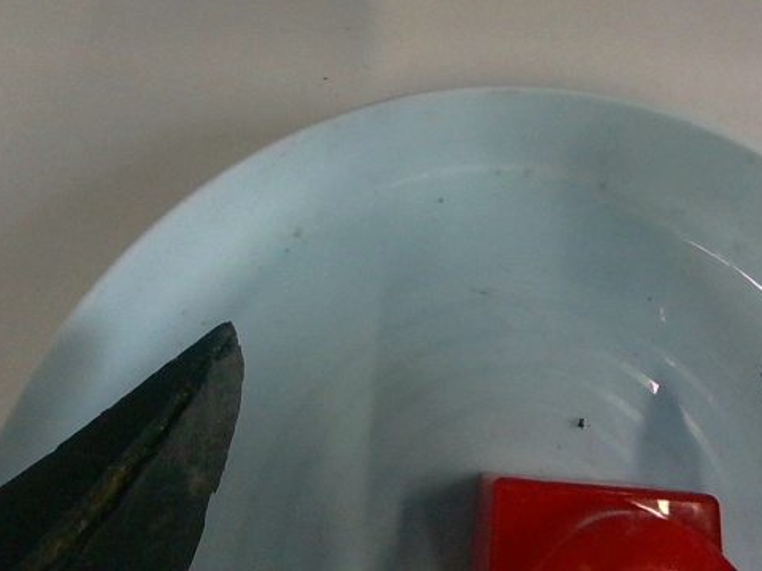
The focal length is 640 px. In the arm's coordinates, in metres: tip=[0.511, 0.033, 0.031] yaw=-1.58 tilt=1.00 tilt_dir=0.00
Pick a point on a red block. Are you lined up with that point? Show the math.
Red block: pixel (605, 528)
Spot straight below the gripper: (494, 382)
Gap right in the picture ~ 0.014 m
Gap up in the picture ~ -0.026 m
Picture right, in the arm's axes = (cos(yaw), sin(yaw)) = (cos(-1.58), sin(-1.58)) = (-0.009, -1.000)
Picture up, in the arm's axes = (-sin(yaw), cos(yaw)) = (1.000, -0.009)
Move = gap right * picture right + gap up * picture up = 0.014 * (-0.009, -1.000) + (-0.026) * (1.000, -0.009) = (-0.026, -0.014) m
New position = tip + move = (0.511, 0.033) + (-0.026, -0.014) = (0.485, 0.019) m
Length of the move = sqrt((-0.026)**2 + (-0.014)**2) = 0.030 m
Lined up (within 0.02 m)? 0.030 >= 0.02, so no
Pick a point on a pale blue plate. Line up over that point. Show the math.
Pale blue plate: pixel (408, 270)
Spot straight below the gripper: (494, 382)
Gap right in the picture ~ -0.018 m
Gap up in the picture ~ 0.023 m
Picture right, in the arm's axes = (cos(yaw), sin(yaw)) = (cos(-1.58), sin(-1.58)) = (-0.009, -1.000)
Picture up, in the arm's axes = (-sin(yaw), cos(yaw)) = (1.000, -0.009)
Move = gap right * picture right + gap up * picture up = -0.018 * (-0.009, -1.000) + 0.023 * (1.000, -0.009) = (0.023, 0.018) m
New position = tip + move = (0.511, 0.033) + (0.023, 0.018) = (0.534, 0.051) m
Length of the move = sqrt(0.023**2 + 0.018**2) = 0.029 m
Lined up already (within 0.02 m)? 0.029 >= 0.02, so no
